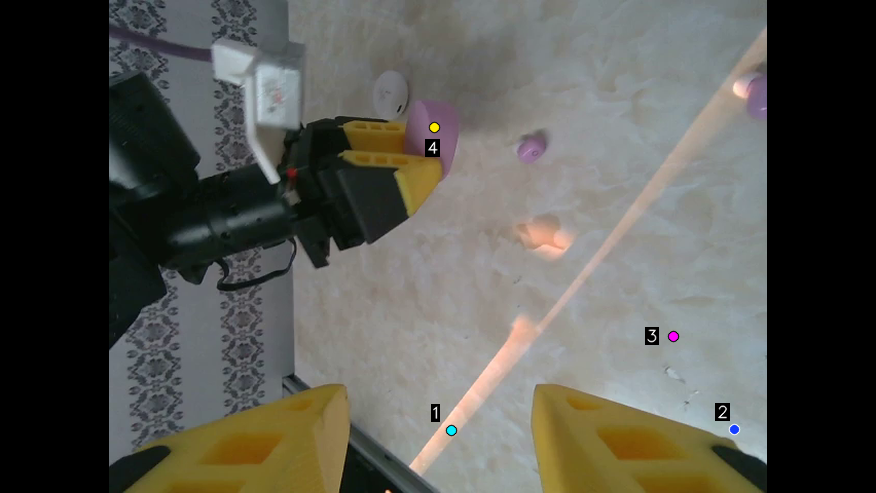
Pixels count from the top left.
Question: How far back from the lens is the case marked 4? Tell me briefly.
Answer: Somewhere near 261 millimetres.

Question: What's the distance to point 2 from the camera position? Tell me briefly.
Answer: It's about 219 millimetres away.

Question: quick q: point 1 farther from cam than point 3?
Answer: Yes.

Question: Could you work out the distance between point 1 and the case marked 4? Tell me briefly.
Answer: Best guess: 294 millimetres.

